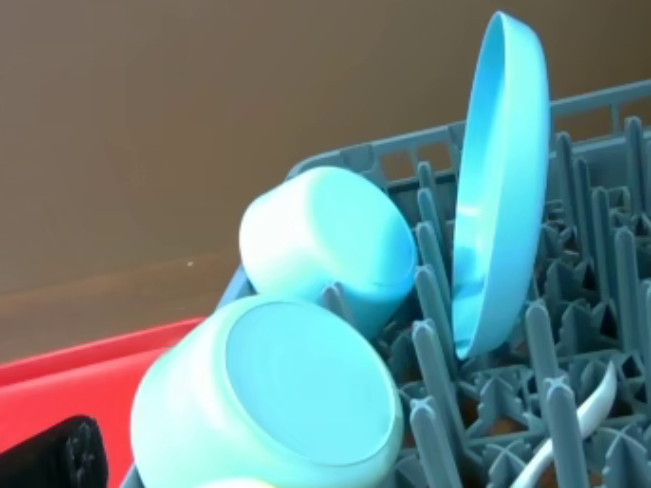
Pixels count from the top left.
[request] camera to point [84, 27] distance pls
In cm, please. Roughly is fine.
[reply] 59 cm
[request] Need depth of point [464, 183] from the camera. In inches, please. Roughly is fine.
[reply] 16 in
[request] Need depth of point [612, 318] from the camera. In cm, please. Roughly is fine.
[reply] 37 cm
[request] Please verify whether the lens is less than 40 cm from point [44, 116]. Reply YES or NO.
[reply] NO
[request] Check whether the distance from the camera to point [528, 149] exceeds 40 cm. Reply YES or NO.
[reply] NO
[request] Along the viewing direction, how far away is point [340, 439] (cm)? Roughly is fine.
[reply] 25 cm
